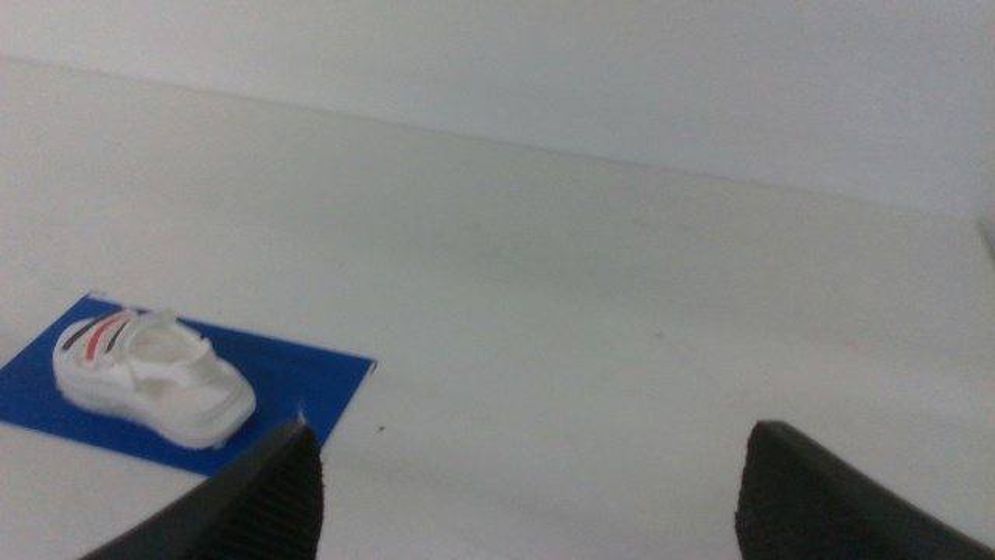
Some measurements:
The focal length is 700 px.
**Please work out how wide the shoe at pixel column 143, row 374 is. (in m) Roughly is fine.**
0.06 meters

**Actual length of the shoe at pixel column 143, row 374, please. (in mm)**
118 millimeters

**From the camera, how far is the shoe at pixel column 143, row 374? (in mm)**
350 millimeters

